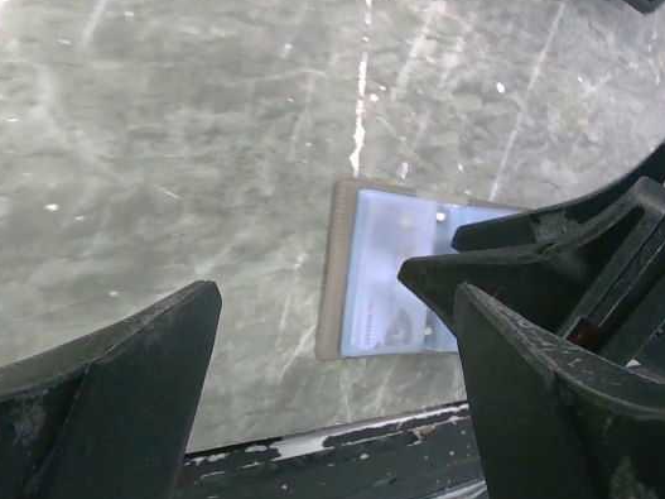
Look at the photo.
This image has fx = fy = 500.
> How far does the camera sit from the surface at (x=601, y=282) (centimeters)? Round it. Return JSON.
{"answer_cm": 17}
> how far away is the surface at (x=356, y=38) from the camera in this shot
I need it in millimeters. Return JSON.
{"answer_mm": 276}
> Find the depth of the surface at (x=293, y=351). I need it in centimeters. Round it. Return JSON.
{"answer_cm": 28}
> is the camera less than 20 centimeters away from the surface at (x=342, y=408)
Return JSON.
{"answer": false}
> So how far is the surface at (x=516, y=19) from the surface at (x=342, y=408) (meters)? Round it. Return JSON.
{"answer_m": 0.29}
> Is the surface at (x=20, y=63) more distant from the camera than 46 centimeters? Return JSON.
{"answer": false}
